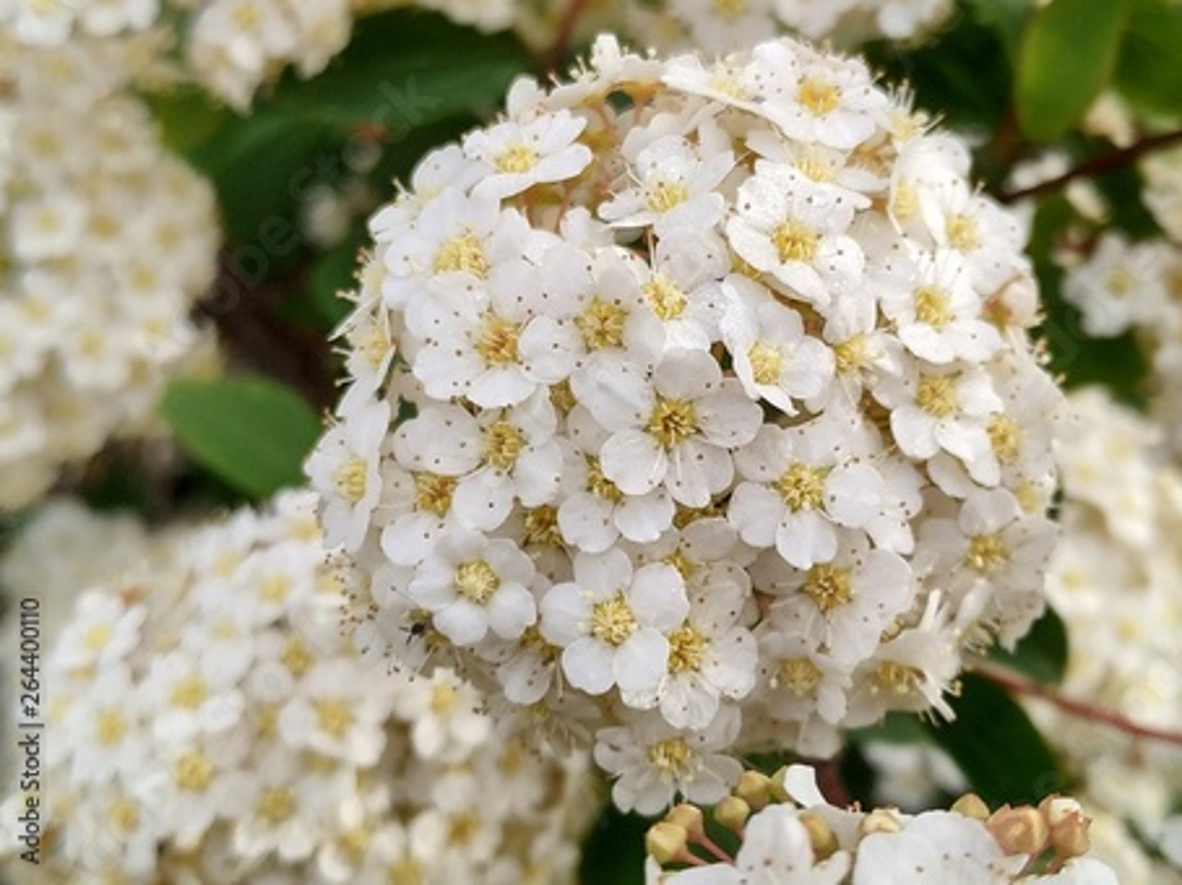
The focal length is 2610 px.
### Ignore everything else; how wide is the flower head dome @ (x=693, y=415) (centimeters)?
4 cm

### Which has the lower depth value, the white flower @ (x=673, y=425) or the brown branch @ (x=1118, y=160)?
the white flower

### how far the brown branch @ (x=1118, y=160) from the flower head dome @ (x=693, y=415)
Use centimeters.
6 cm

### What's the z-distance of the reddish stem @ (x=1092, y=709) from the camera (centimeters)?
19 cm

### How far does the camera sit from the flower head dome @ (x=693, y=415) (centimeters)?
14 cm

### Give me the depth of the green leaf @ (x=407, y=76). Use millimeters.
192 mm

